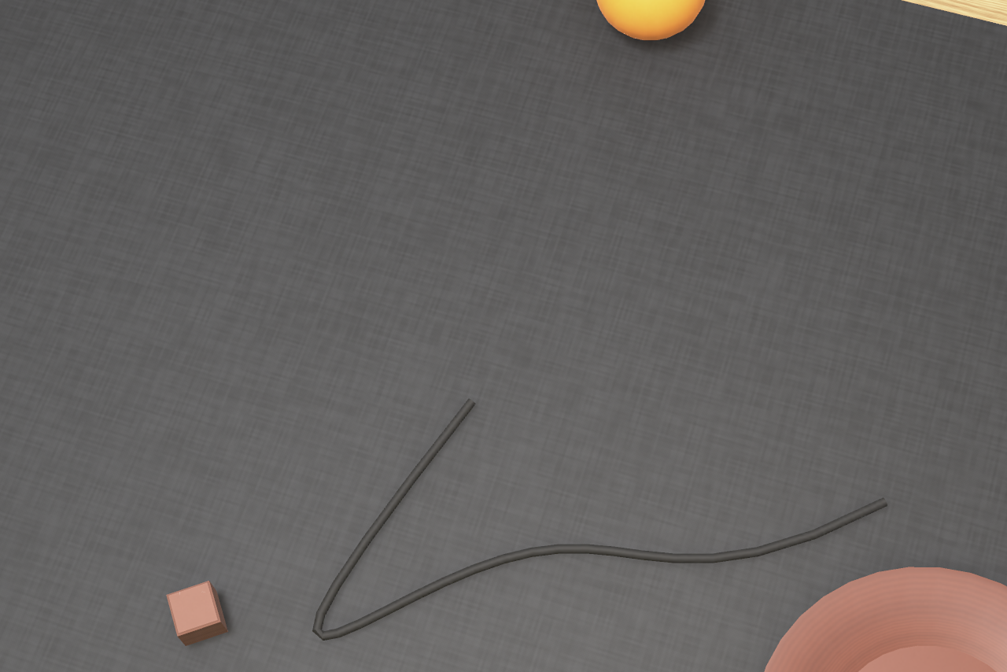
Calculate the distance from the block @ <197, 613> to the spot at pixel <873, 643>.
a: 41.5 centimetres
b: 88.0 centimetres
a
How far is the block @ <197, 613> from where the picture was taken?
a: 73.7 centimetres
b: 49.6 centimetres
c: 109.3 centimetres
c
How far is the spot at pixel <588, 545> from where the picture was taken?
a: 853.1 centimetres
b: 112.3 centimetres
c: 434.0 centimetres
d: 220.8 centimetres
b
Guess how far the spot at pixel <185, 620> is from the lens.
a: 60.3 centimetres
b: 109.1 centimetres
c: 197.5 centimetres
b
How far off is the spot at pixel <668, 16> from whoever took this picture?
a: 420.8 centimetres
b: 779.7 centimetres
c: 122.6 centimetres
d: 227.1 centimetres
c
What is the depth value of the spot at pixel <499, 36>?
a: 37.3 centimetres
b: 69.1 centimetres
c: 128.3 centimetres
c
